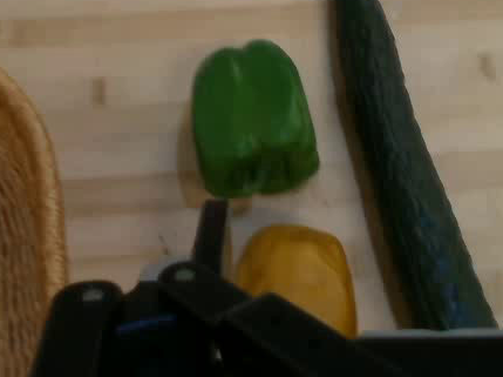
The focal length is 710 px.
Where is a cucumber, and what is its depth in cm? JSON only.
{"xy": [441, 285], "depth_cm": 35.8}
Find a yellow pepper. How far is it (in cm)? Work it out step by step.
Pixel: (292, 262)
Edge pixels: (247, 245), (353, 291)
Size in pixels = √((353 − 247)² + (291 − 245)²) = 116 px
Actual size ≈ 5.7 cm
Distance = focal length × actual size / size in pixels = 710 × 5.7 / 116 = 34.9 cm
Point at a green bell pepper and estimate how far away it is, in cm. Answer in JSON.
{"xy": [256, 145], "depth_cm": 36.8}
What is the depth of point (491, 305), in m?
0.390
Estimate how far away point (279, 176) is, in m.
0.397
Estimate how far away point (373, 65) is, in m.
0.427
